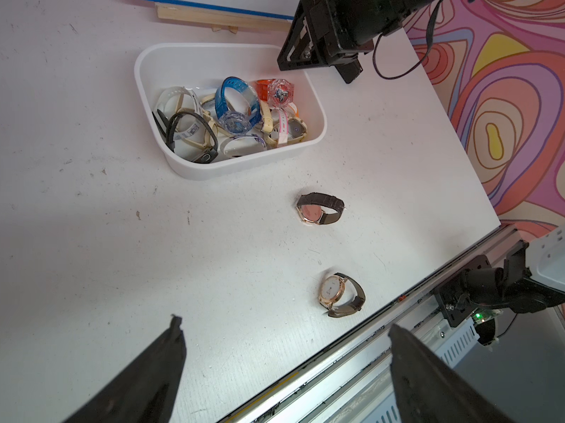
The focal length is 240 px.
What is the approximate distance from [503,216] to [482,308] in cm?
32.1

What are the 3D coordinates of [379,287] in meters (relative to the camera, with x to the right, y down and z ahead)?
(0.163, 0.119, 0.396)

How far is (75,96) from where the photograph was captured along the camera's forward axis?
293 mm

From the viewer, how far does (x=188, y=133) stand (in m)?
0.327

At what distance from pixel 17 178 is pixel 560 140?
3.143ft

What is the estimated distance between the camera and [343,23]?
0.848ft

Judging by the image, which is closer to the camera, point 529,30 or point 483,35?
point 529,30

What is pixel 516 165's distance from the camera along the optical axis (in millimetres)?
599

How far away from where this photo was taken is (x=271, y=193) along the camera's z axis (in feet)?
1.197

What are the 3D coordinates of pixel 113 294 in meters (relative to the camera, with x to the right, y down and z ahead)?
(-0.180, 0.083, 0.255)

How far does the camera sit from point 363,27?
251mm

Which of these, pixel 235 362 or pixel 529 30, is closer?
pixel 235 362

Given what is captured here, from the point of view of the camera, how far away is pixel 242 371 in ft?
0.931

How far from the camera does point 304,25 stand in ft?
0.960

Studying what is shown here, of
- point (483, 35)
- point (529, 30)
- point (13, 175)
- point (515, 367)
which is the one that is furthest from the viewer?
point (483, 35)

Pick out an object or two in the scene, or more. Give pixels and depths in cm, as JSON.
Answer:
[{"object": "pink-dial watch", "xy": [311, 213], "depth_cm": 36.8}, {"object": "worktop", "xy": [91, 220], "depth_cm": 26.5}, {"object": "white-dial watch", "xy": [332, 289], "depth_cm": 33.2}]

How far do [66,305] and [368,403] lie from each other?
1.253 feet

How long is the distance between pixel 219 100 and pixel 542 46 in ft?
2.379
